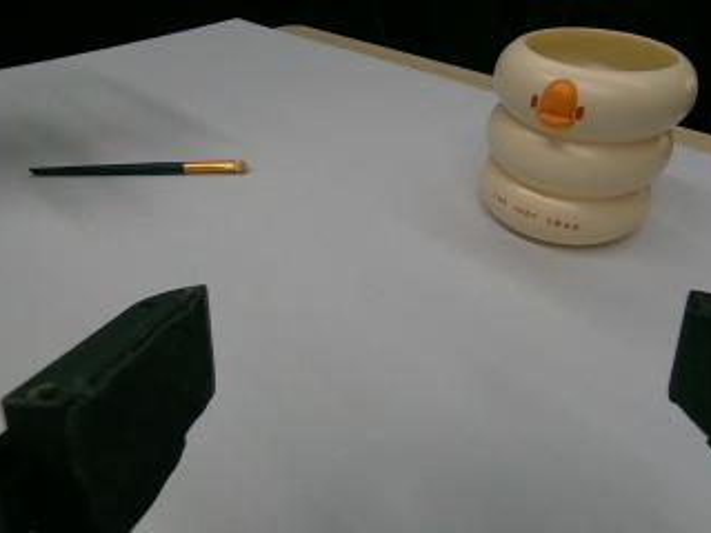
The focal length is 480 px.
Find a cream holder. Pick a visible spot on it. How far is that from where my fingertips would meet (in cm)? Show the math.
Where the fingertips would meet: at (430, 294), depth ≈ 11.2 cm
Cream holder: at (578, 169), depth ≈ 24.5 cm
Ahead = object depth - fingertip depth = 24.5 - 11.2 = 13.3 cm
Right of the fingertips ≈ 8.6 cm
Down from the fingertips ≈ -5.5 cm
Distance = sqrt(ahead^2 + right^2 + down^2) = sqrt(13.3^2 + 8.6^2 + (-5.5)^2) = 16.8 cm
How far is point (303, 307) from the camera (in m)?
0.242
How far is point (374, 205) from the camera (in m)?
0.312
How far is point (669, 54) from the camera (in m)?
0.254
